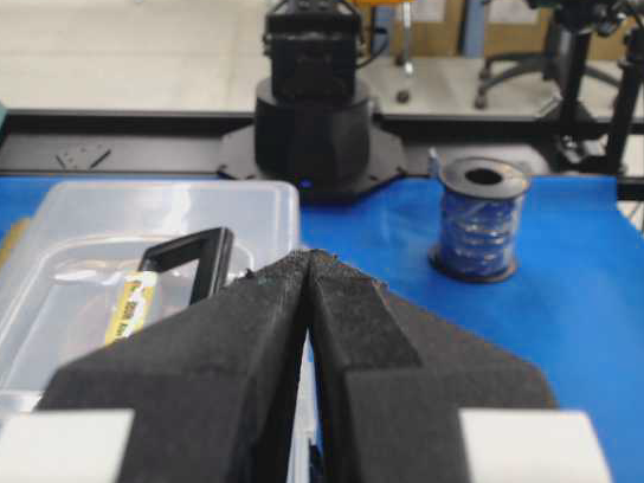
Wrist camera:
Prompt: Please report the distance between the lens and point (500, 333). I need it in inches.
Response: Approximately 5 inches.

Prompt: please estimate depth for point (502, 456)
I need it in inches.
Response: Approximately 2 inches.

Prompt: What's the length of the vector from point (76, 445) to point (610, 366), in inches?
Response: Approximately 3 inches.

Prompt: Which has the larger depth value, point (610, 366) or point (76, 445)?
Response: Point (610, 366).

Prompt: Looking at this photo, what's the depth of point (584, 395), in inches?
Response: Approximately 4 inches.

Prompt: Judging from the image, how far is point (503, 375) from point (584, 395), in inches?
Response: Approximately 2 inches.

